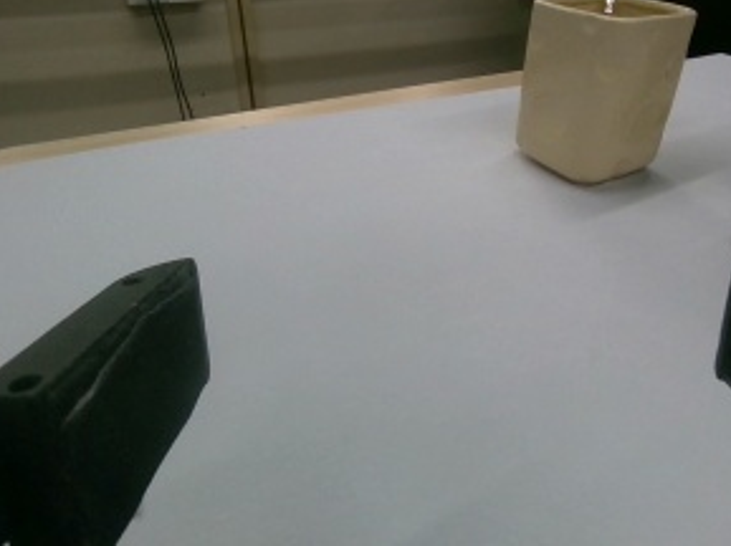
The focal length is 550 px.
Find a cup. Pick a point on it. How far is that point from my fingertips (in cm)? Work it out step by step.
Where the fingertips would meet: pixel (457, 274), depth ≈ 11.2 cm
Cup: pixel (603, 82), depth ≈ 32.2 cm
Ahead = object depth - fingertip depth = 32.2 - 11.2 = 21.0 cm
Right of the fingertips ≈ 10.6 cm
Down from the fingertips ≈ -10.1 cm
Distance = √(ahead² + right² + down²) = √(21.0² + 10.6² + (-10.1)²) = 25.6 cm
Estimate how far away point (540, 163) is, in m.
0.39
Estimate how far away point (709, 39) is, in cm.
100.0
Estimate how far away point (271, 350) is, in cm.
23.1
